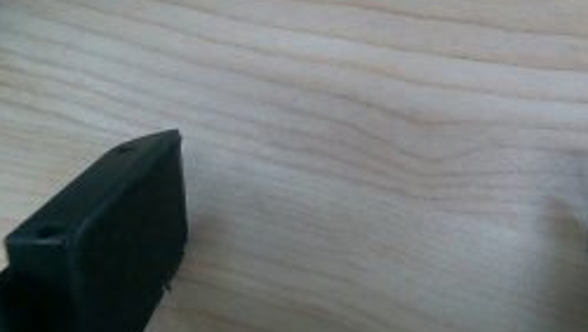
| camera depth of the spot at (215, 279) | 4.0 inches |
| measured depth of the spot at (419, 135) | 4.3 inches |
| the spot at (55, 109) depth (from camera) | 4.8 inches |
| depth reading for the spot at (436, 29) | 4.8 inches |
